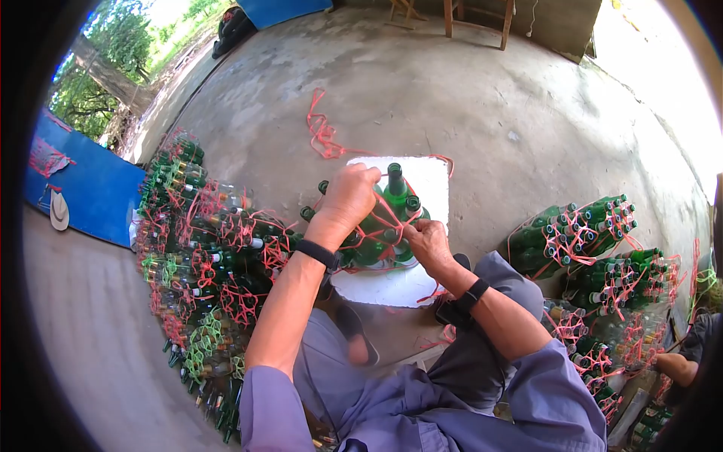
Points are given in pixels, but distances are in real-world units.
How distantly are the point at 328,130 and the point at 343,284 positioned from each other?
31.43 inches

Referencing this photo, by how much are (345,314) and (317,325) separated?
350 millimetres

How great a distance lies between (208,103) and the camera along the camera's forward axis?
1.574m

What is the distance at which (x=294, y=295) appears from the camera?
0.285 metres

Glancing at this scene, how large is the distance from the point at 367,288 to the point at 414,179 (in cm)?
35.7

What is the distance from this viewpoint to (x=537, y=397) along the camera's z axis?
17.0cm

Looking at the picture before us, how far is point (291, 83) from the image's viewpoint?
1306 mm

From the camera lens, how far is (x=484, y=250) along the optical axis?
2.601 feet

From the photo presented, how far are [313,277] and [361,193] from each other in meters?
0.144

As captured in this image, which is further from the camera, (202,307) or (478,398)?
(202,307)

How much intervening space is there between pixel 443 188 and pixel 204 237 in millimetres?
1123

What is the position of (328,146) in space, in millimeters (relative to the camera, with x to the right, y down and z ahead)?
(-236, -386, 1058)

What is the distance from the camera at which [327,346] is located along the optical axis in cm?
45.5

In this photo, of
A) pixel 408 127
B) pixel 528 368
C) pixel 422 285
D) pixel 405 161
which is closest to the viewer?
pixel 528 368

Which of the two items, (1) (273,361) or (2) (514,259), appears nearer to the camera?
(1) (273,361)

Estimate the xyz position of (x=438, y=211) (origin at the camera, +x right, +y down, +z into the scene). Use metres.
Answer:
(0.178, -0.044, 0.656)

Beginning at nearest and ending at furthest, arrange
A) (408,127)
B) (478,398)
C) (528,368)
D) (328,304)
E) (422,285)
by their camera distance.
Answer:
(528,368)
(478,398)
(422,285)
(328,304)
(408,127)

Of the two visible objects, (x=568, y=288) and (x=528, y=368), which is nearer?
(x=528, y=368)

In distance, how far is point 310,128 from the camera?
1119 mm

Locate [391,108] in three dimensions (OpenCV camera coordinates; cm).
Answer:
(7.2, -58.5, 105.1)

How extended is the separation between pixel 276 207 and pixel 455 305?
0.943 metres

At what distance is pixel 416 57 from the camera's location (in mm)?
1136

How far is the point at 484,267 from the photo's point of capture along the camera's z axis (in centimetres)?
50.5
